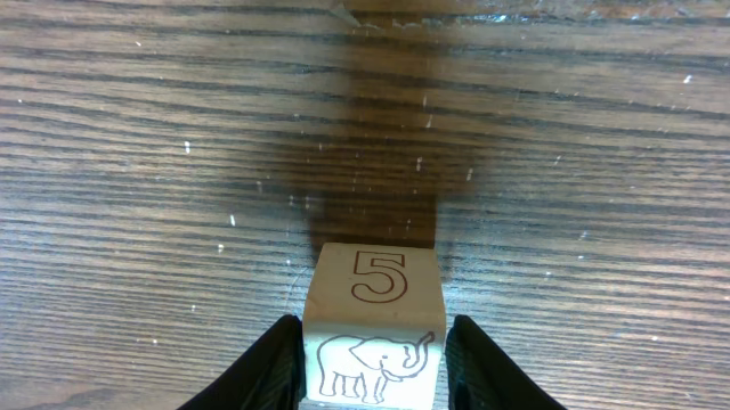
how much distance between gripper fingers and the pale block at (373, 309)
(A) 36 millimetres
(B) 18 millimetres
B
